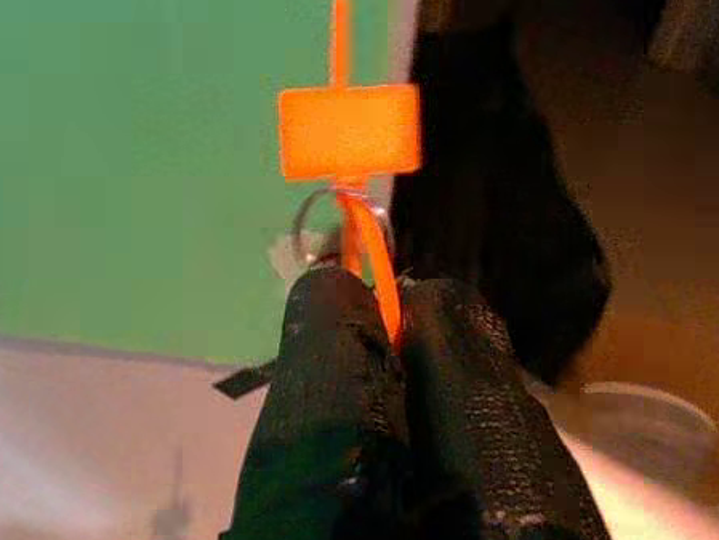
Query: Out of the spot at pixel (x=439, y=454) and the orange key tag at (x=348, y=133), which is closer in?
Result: The spot at pixel (x=439, y=454)
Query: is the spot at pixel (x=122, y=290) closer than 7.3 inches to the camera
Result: No
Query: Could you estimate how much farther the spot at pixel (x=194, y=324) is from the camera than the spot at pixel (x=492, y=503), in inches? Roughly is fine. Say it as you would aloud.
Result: Nine inches
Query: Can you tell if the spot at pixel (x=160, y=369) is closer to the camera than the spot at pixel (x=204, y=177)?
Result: No
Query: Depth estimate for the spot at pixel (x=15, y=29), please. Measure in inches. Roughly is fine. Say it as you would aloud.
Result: Eight inches
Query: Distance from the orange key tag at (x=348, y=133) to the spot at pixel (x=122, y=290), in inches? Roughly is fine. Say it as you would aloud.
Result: Eight inches
